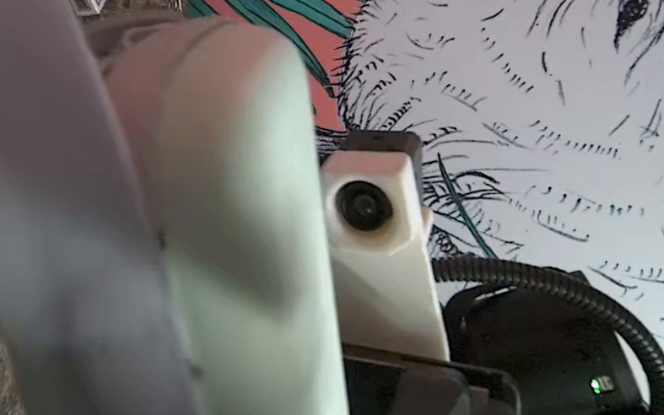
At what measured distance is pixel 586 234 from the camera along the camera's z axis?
2.242 ft

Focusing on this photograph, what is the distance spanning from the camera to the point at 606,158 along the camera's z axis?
0.67 meters

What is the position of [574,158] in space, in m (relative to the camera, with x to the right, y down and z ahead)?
(0.254, -0.055, 0.673)

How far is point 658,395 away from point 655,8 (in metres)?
0.51

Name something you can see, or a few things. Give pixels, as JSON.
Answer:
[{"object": "mint sleeve", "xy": [245, 229]}]

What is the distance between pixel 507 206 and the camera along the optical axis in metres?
0.69

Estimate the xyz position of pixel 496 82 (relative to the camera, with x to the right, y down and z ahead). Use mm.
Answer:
(178, -136, 670)

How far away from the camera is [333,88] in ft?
2.27

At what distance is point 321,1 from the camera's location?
677mm

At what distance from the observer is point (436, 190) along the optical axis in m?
0.69

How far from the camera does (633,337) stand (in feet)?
0.84

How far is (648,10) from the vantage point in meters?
0.65
